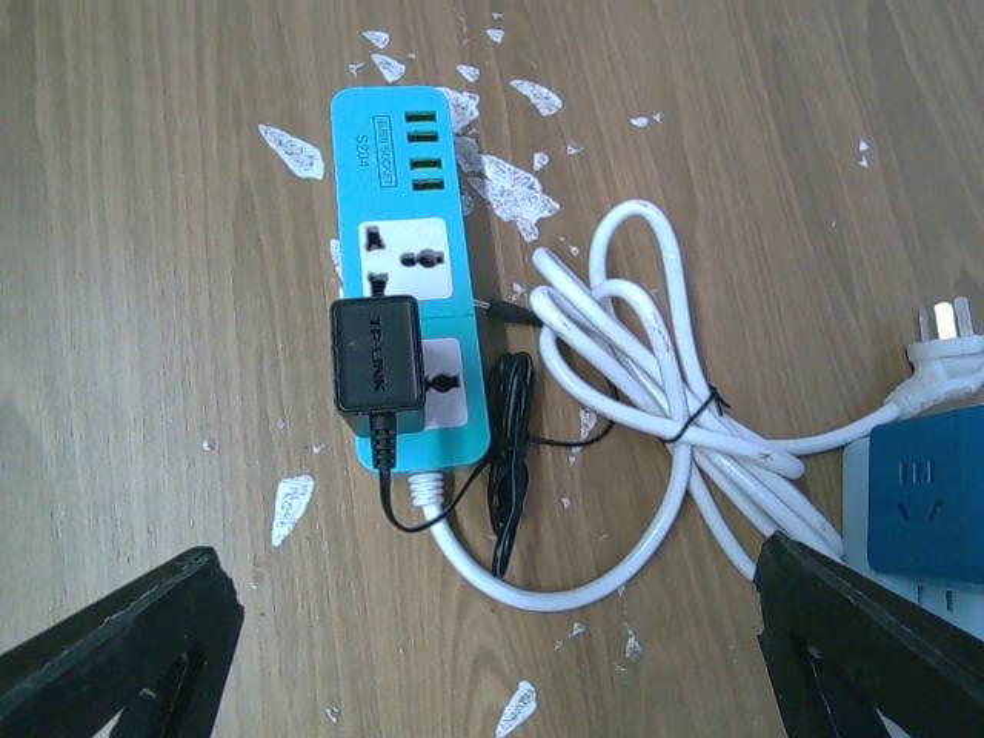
**To crop away whatever lies beyond the blue socket cube at (923, 509), on the side opposite the black adapter, which edge of the image would you trim, right or left?**
Right

**Scanning the gripper right-to-left across the camera view, does it line up with the blue socket cube at (923, 509) before or after crossing where it is now?**
Before

